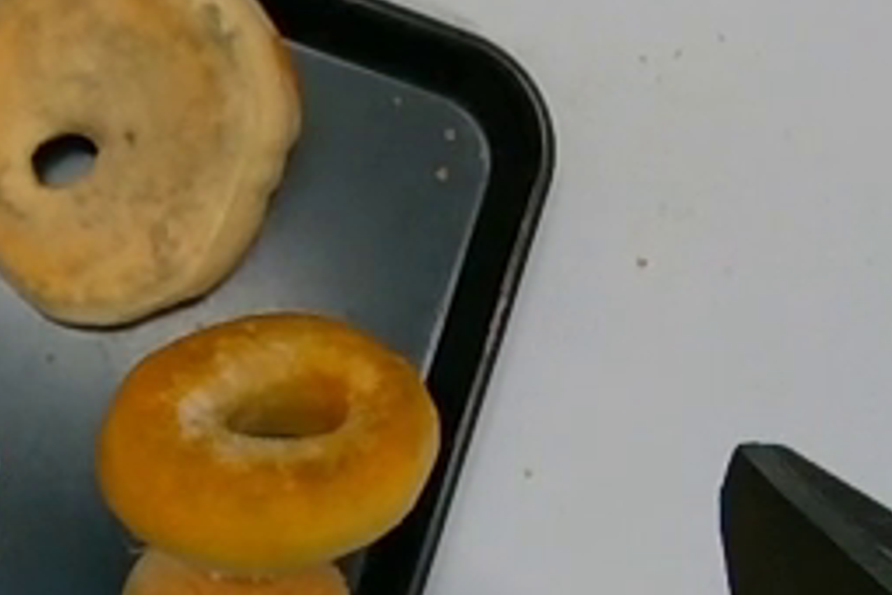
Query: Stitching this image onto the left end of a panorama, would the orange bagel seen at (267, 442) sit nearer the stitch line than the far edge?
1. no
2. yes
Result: 1
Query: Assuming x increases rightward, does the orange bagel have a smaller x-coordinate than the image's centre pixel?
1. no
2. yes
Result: 2
